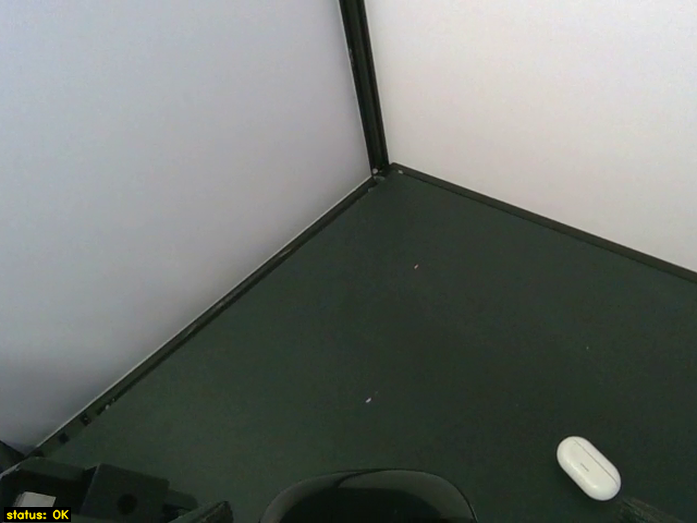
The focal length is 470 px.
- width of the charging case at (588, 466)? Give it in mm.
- Around 40mm
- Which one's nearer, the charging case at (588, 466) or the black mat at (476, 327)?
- The charging case
